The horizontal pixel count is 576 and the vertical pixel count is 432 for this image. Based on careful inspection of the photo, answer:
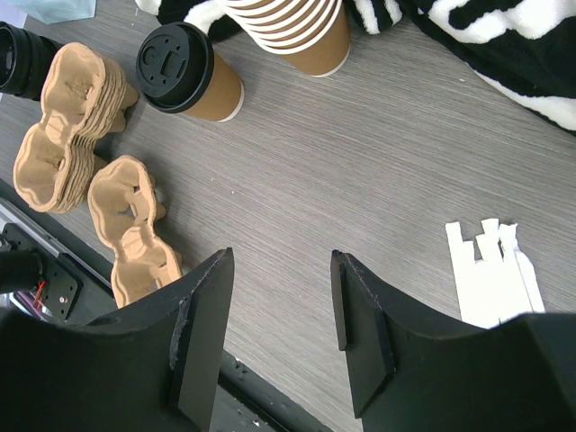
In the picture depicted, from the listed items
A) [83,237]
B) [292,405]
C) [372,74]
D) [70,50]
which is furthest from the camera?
[83,237]

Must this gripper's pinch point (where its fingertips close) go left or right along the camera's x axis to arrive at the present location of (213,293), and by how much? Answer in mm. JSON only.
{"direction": "left", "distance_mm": 21}

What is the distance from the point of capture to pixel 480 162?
321 millimetres

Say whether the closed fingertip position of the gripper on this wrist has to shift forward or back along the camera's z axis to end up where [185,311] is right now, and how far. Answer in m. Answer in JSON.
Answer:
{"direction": "back", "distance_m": 0.065}

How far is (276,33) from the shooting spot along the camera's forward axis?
0.274 m

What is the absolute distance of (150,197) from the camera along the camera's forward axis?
1.366 feet

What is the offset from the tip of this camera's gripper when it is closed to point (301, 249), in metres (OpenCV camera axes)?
(0.015, 0.019, 0.236)

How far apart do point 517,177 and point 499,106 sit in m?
0.066

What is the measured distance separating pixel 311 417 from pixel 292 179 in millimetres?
259

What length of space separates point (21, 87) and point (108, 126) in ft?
0.465

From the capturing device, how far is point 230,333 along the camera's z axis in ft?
1.367

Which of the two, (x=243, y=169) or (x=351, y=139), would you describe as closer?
(x=351, y=139)

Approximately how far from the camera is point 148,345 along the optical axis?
0.062 metres

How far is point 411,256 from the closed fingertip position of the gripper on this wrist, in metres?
0.228

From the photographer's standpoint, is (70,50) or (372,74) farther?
(70,50)

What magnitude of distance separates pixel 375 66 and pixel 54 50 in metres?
0.436

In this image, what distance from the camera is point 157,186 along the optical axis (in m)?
0.466

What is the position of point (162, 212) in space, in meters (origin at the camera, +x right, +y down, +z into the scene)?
(-0.160, -0.004, 0.444)

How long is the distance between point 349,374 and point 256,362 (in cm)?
31.3

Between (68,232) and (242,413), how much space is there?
0.373 metres

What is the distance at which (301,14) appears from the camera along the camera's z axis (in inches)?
10.14

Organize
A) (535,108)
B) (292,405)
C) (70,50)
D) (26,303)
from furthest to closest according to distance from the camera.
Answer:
(26,303)
(70,50)
(292,405)
(535,108)

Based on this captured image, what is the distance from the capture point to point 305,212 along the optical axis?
385 millimetres

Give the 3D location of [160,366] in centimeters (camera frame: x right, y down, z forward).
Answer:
(-2.5, 2.9, 6.8)

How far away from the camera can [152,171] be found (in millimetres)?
470

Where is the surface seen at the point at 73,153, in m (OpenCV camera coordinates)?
(-0.263, -0.076, 0.425)

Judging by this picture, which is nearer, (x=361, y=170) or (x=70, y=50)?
(x=361, y=170)
